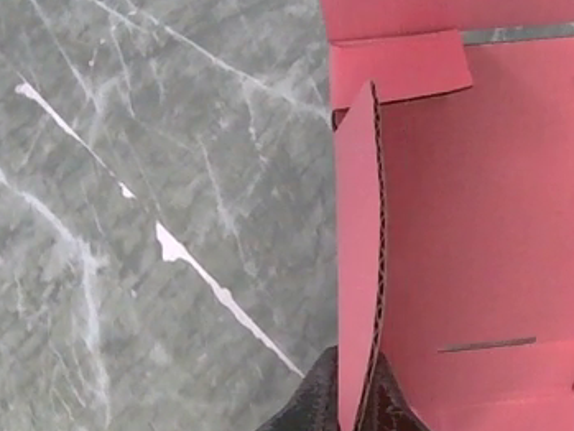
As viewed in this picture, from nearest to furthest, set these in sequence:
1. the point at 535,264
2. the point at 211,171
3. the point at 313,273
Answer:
the point at 535,264 < the point at 313,273 < the point at 211,171

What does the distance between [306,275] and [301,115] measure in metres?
0.079

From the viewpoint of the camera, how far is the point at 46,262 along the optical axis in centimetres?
34.5

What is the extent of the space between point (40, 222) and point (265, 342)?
12.7 centimetres

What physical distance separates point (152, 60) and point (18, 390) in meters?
0.170

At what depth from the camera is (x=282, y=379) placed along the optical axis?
0.976ft

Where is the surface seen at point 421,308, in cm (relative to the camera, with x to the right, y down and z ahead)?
(3.8, 2.6, 19.4)

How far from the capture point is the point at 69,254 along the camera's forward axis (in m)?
0.344

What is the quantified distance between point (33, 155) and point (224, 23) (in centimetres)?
11.3

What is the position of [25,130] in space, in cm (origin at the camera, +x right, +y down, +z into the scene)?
(-12.7, -4.1, 37.6)

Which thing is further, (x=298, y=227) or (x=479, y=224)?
(x=298, y=227)

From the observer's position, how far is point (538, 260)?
0.180 m

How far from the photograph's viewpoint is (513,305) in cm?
19.1

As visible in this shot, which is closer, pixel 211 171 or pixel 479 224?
pixel 479 224

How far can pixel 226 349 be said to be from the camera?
0.308 metres

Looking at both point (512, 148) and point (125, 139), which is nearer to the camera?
point (512, 148)

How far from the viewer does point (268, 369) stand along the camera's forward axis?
300mm

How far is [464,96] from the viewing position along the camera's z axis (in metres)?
0.153

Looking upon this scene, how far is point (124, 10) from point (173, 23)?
29 millimetres

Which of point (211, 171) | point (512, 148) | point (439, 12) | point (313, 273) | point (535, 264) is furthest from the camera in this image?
point (211, 171)

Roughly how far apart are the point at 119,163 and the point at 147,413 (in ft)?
0.395

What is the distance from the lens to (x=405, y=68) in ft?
0.467

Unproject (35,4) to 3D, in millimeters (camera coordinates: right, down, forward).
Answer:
(-129, -110, 405)
